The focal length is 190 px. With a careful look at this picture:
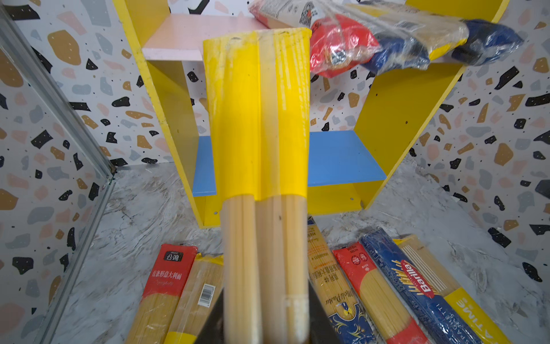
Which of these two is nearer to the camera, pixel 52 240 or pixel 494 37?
pixel 494 37

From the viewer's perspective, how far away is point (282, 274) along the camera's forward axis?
66 mm

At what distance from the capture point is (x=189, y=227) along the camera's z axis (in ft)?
1.741

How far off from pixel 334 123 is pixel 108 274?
0.808 metres

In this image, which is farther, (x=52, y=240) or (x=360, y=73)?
(x=360, y=73)

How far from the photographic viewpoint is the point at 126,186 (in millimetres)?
608

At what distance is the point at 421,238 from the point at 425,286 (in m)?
0.171

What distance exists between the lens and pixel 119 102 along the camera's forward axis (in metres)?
0.535

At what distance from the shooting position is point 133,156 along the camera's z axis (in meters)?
0.658

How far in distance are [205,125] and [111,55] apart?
266 millimetres

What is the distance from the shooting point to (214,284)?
41.6cm

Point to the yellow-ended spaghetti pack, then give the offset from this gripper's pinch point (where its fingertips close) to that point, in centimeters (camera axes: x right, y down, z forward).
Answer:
(262,119), offset (-0.3, -7.3, -1.9)

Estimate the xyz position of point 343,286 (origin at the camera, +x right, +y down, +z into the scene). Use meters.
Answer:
(0.165, 0.223, 0.434)

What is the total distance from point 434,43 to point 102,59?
66.4 cm

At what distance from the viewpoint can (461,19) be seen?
294 millimetres

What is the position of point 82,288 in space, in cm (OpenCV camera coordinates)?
(-41.4, 22.0, 42.1)

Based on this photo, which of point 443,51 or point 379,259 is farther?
point 379,259

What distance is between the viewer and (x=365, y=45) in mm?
219
